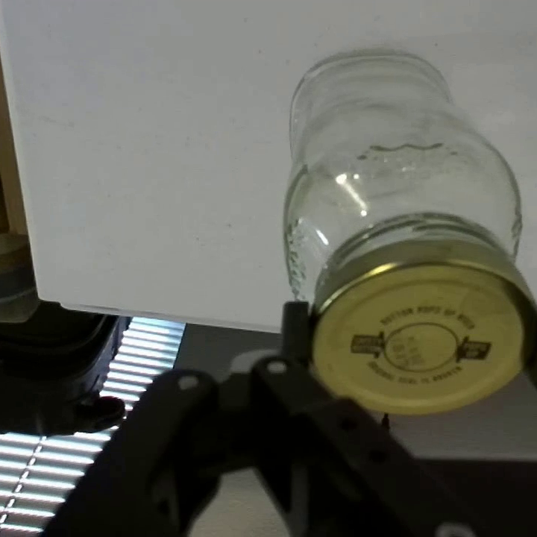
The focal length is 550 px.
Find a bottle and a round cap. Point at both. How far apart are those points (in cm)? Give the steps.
Bottle: at (402, 202), depth ≈ 16.6 cm
Round cap: at (425, 308), depth ≈ 15.0 cm
Gap in the image plane ≈ 3.1 cm
Depth gap = 16.6 − 15.0 = 1.6 cm
Distance = √(gap in the image plane² + depth gap²) = √(3.1² + 1.6²) = 3.5 cm
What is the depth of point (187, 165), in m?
0.312
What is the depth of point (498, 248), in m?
0.158
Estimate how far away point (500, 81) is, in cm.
29.1
